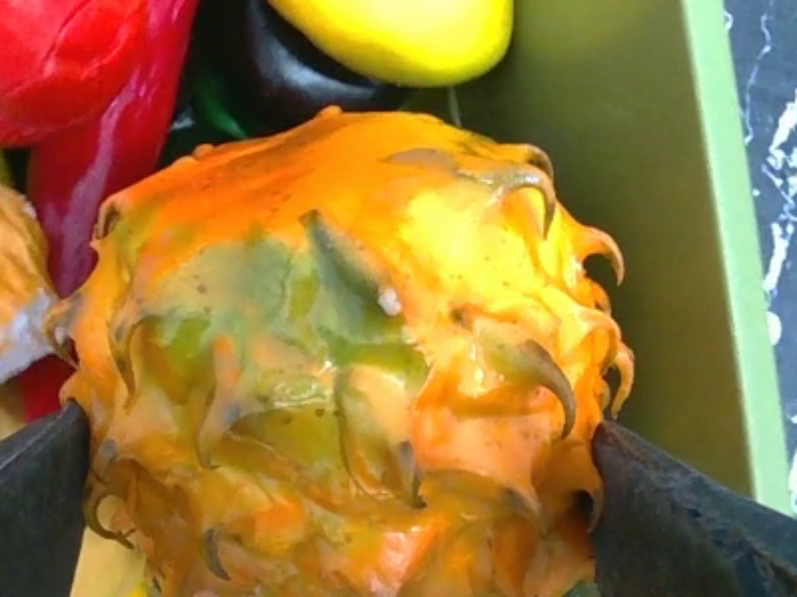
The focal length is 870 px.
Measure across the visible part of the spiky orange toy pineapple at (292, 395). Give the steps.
Physical size ≈ 7.5 cm
Edges: (76, 351), (590, 457)
Size in pixels = √((590 − 76)² + (457 − 351)²) = 525 px
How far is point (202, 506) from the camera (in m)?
0.119
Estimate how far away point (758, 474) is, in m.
0.145
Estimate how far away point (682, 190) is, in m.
0.149
